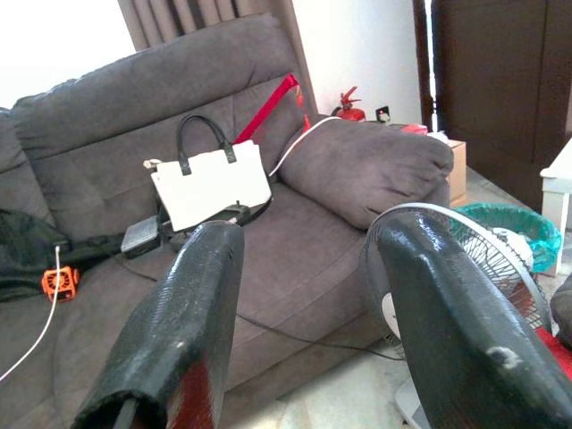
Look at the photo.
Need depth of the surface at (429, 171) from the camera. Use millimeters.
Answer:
769 mm
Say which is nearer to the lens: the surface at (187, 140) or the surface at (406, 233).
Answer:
the surface at (406, 233)
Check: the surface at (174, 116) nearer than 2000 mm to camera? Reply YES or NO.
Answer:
YES
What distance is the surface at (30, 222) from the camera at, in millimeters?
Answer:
947 mm
